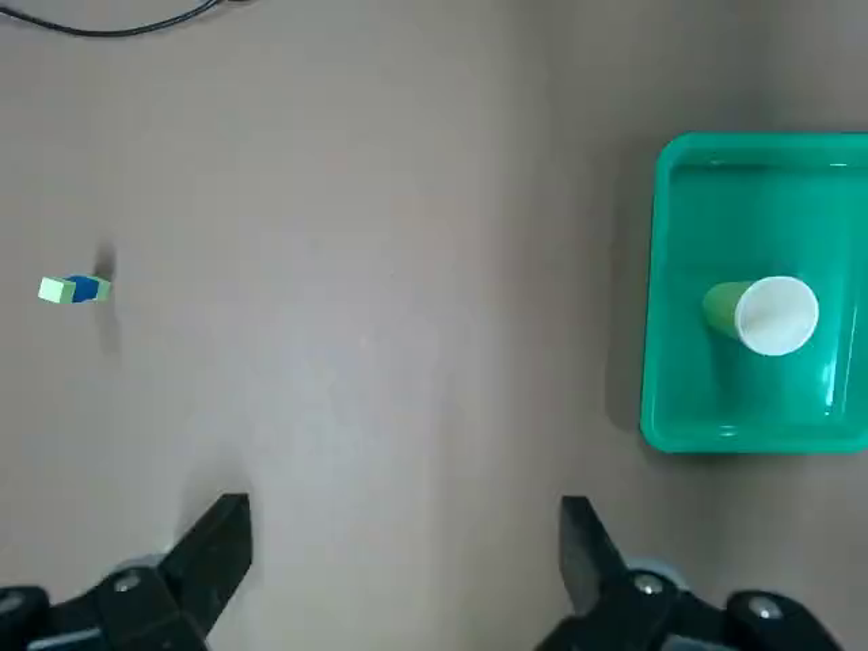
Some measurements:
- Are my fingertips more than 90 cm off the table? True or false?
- False
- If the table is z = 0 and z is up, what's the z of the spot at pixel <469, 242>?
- Its height is 0.0 cm.
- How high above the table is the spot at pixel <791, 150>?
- It's 2.8 cm up.
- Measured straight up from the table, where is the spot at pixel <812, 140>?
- Its height is 3.0 cm.
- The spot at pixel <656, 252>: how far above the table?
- It's 2.9 cm up.
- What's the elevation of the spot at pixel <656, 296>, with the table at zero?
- It's 2.9 cm up.
